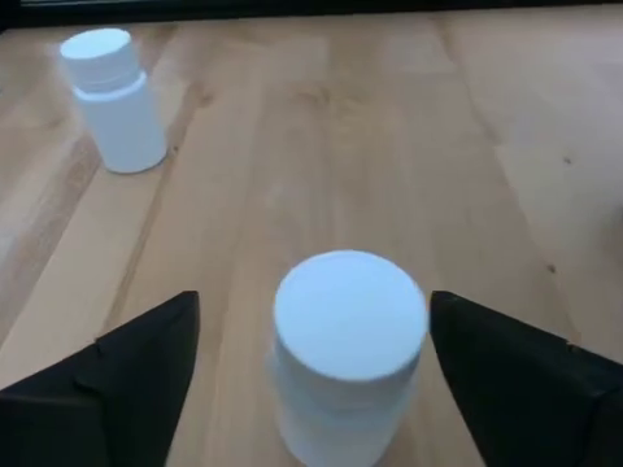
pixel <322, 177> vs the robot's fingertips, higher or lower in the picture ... higher
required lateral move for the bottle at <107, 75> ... left
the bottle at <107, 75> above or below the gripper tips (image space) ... above
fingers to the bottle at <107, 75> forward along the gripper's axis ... 12.3 centimetres
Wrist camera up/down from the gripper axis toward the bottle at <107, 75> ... up
